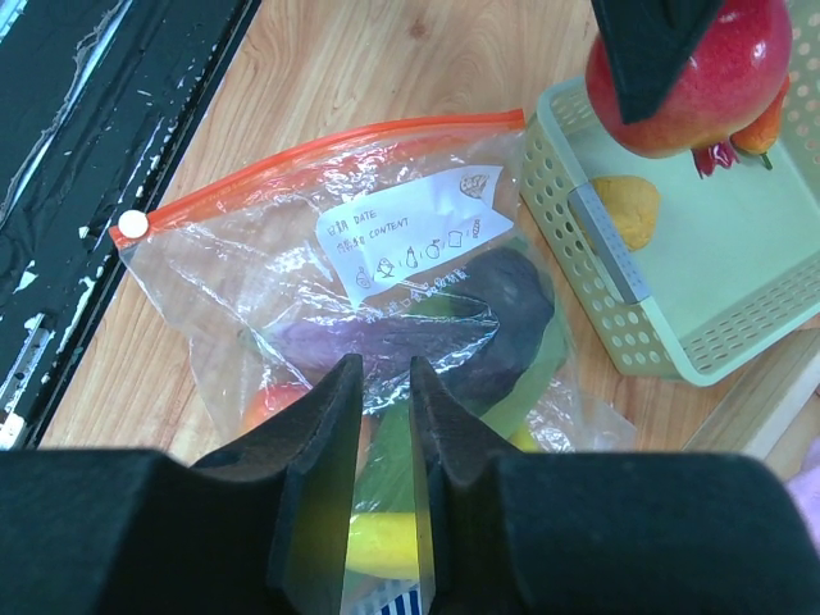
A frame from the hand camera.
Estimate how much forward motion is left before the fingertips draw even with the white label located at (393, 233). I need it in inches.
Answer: 4.9 inches
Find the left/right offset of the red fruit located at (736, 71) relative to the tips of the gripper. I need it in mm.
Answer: right 130 millimeters
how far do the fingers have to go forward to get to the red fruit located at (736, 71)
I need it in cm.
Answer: 10.4 centimeters
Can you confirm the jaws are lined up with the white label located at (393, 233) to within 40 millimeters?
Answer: no
